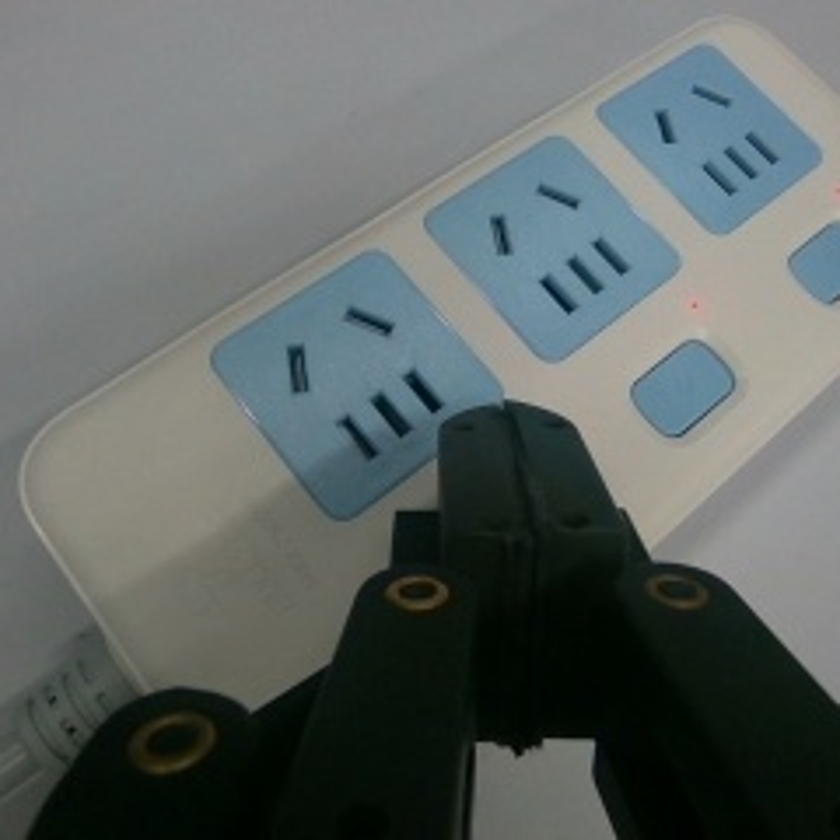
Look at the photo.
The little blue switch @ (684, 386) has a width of 11 millimeters.
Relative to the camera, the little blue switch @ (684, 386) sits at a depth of 124 millimeters.
